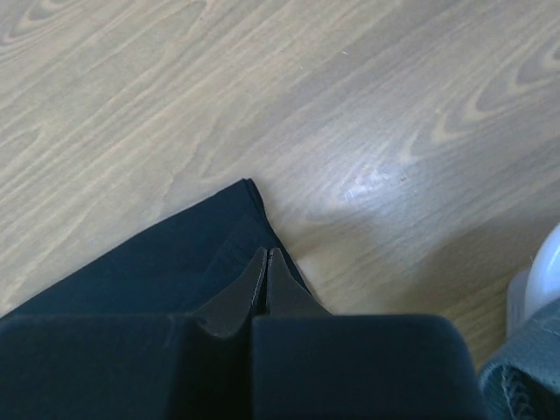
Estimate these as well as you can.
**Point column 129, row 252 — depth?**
Relative to the camera, point column 129, row 252 sits at a depth of 23cm.

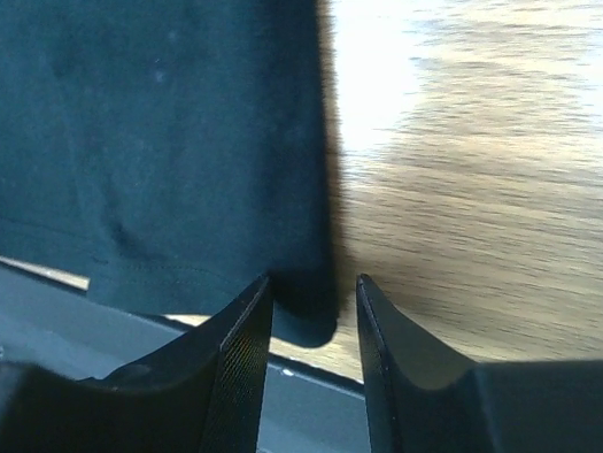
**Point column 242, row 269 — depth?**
Relative to the camera, point column 242, row 269 sits at a depth of 16cm.

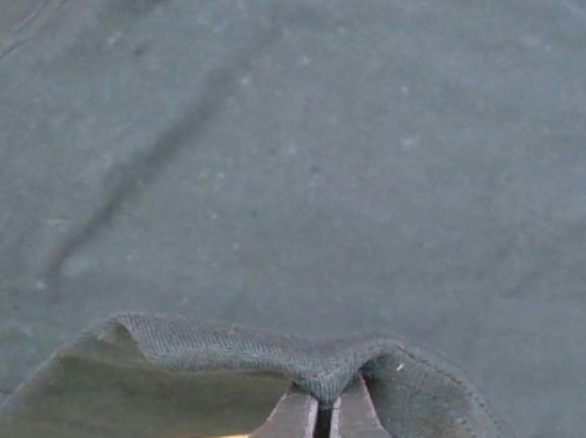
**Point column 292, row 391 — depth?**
Relative to the camera, point column 292, row 391 sits at a depth of 13cm.

